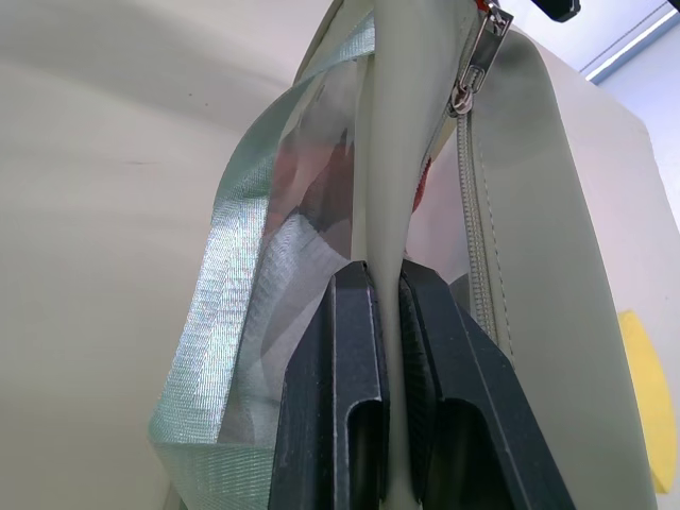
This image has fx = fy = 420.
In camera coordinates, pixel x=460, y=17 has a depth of 0.12 metres.
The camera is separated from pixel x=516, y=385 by 0.06 metres.
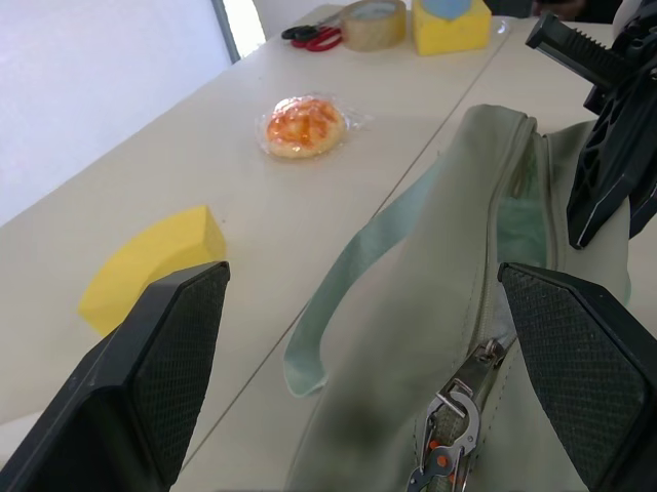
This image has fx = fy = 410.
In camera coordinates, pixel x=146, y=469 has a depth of 0.06 metres.
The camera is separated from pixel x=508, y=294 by 0.10 metres.
